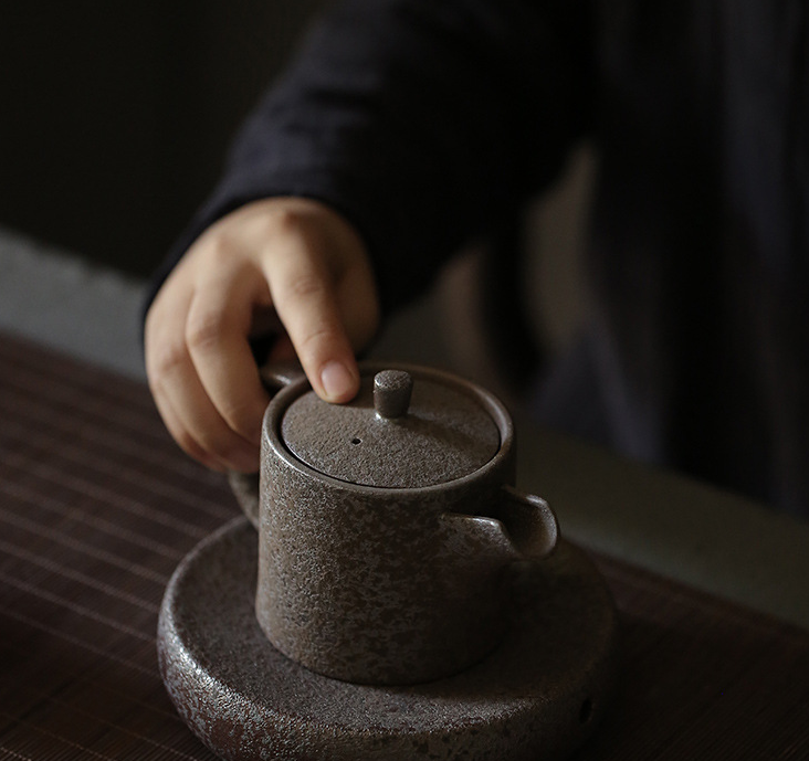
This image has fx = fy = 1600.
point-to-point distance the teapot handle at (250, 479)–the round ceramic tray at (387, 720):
11 cm
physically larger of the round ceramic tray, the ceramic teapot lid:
the round ceramic tray
